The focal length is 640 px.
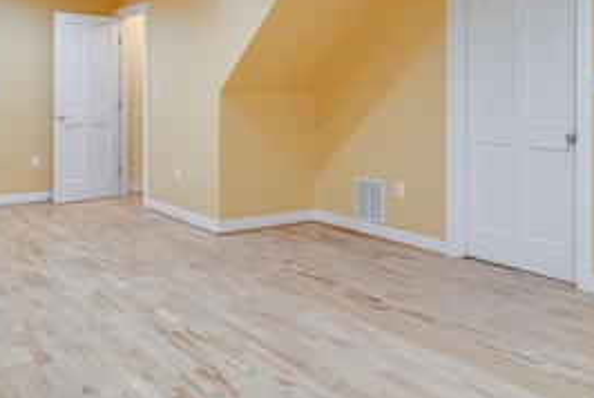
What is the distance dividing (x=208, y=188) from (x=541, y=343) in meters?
3.09

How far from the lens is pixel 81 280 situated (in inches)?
162

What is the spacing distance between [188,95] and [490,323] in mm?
3350

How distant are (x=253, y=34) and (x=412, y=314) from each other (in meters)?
2.38

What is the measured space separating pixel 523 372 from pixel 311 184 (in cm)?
331

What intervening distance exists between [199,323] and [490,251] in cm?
224

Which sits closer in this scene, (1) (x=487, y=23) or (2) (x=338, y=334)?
(2) (x=338, y=334)

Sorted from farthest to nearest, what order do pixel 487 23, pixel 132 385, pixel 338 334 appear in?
pixel 487 23
pixel 338 334
pixel 132 385

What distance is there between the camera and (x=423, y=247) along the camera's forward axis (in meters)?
5.05

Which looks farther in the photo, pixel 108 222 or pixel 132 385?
pixel 108 222

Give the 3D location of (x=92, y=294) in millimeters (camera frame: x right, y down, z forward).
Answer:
(-1238, 548, 3870)

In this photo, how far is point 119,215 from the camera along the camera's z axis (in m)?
6.19

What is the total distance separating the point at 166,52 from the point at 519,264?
11.9ft

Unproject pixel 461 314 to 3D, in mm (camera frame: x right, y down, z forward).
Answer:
(881, 600, 3663)

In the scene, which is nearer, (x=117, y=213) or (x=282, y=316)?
(x=282, y=316)

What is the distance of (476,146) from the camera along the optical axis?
4603 millimetres

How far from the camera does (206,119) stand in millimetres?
5495

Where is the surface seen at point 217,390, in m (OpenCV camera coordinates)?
(-0.33, 0.76, 2.72)

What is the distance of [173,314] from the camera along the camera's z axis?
3.56 meters

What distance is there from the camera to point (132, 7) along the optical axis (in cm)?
655

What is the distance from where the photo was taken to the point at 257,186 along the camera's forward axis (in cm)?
566

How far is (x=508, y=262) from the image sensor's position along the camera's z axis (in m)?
4.55

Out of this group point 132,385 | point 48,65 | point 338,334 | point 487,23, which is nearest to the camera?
point 132,385
